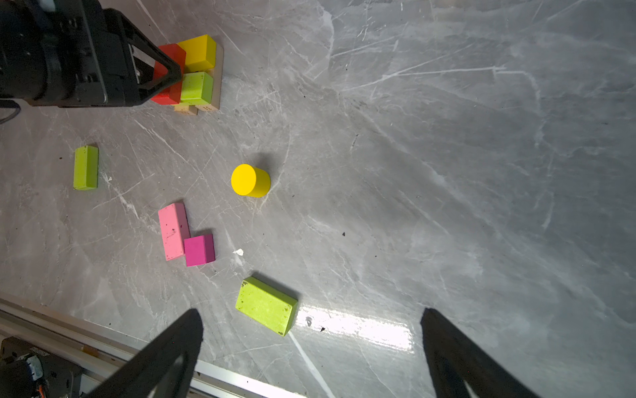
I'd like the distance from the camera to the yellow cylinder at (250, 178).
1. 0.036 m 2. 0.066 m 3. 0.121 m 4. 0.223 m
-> 4. 0.223 m
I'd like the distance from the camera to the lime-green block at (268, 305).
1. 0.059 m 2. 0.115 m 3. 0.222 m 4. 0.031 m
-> 3. 0.222 m
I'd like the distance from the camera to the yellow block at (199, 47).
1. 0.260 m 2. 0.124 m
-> 1. 0.260 m
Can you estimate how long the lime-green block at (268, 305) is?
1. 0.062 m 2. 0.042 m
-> 1. 0.062 m
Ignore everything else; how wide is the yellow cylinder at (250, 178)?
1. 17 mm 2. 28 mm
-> 2. 28 mm
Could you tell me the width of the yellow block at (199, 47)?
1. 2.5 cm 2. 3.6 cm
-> 2. 3.6 cm
